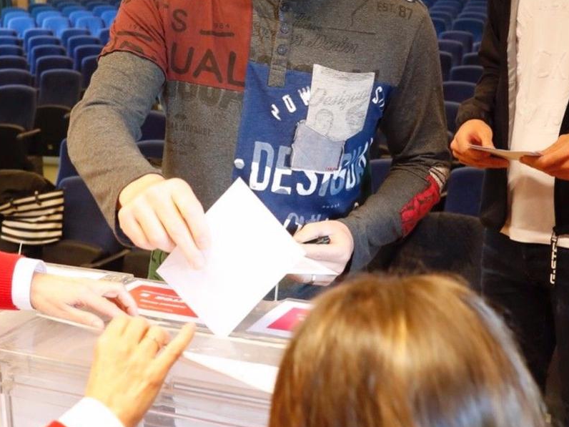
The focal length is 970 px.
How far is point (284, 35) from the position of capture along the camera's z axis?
1741mm

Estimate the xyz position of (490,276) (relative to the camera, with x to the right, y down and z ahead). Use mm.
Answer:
(465, 142, 2179)

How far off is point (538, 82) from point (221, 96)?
73 centimetres

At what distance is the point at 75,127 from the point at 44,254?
9.63 feet

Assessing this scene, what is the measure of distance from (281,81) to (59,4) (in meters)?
20.5

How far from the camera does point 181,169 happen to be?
1.80 meters

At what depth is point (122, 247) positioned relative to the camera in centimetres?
457

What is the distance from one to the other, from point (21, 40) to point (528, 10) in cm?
1235

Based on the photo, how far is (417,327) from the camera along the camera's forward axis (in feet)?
2.59

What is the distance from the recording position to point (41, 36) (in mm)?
12580

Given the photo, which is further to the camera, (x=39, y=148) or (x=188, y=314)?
(x=39, y=148)

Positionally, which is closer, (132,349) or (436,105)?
(132,349)

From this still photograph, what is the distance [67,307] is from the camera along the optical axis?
1.37 metres

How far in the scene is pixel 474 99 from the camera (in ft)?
7.48

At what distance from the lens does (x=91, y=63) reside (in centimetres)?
1030

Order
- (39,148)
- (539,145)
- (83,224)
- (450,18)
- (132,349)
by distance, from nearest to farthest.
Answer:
1. (132,349)
2. (539,145)
3. (83,224)
4. (39,148)
5. (450,18)

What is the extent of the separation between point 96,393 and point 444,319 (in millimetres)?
389

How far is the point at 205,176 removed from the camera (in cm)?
176

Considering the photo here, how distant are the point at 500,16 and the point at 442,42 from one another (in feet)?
28.7

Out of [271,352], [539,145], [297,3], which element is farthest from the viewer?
[539,145]

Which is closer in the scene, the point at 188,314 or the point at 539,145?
the point at 188,314

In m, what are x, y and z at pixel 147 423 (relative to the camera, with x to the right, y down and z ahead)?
(-0.20, 0.30, 1.42)

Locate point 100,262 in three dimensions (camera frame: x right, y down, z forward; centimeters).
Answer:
(-77, 20, 414)
